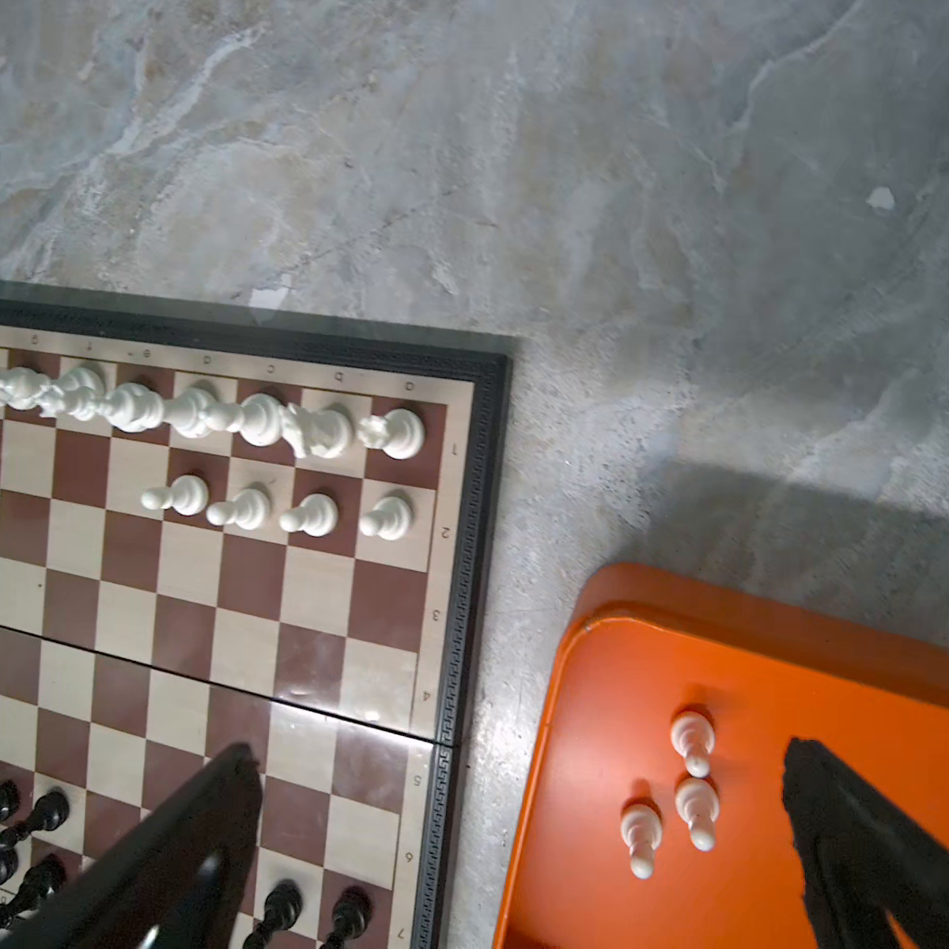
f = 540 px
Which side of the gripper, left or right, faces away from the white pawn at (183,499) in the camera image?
right
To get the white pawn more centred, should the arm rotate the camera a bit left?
yes
